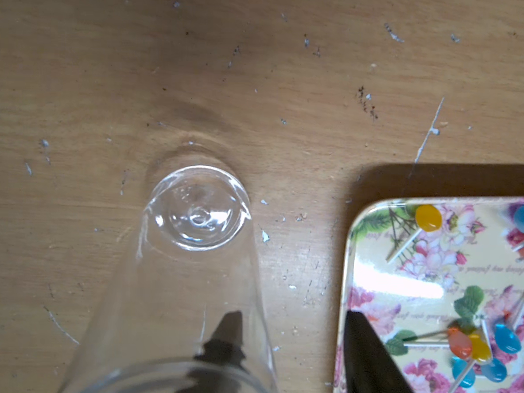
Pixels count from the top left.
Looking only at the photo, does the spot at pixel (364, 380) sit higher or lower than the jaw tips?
lower

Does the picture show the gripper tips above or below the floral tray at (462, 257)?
below

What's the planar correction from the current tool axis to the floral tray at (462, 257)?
right by 10.7 centimeters, then down by 4.5 centimeters

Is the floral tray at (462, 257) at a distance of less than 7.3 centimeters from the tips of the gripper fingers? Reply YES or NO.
NO

